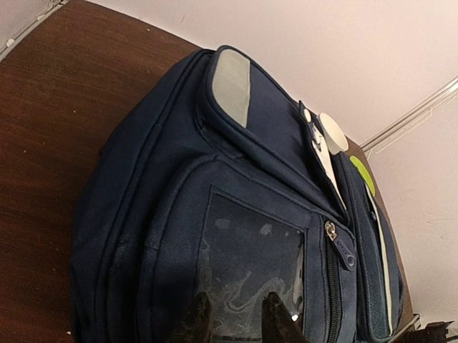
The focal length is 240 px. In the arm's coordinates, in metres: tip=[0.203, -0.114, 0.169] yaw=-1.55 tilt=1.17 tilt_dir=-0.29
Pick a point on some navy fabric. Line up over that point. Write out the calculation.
Navy fabric: pixel (197, 201)
Going straight down, the gripper lands at: (215, 306)
Offset right in the image ≈ -0.018 m
Offset up in the image ≈ 0.050 m
Image right, in the arm's axes = (cos(yaw), sin(yaw)) = (cos(-1.55), sin(-1.55)) = (0.021, -1.000)
Image up, in the arm's axes = (-sin(yaw), cos(yaw)) = (1.000, 0.021)
Move = offset right × image right + offset up × image up = -0.018 × (0.021, -1.000) + 0.050 × (1.000, 0.021) = (0.050, 0.019) m
Goal = tip + move = (0.203, -0.114) + (0.050, 0.019) = (0.253, -0.095) m
Distance to move = √(0.050² + 0.019²) = 0.053 m
Lined up before the move (within 0.02 m)? 0.053 ≥ 0.02, so no
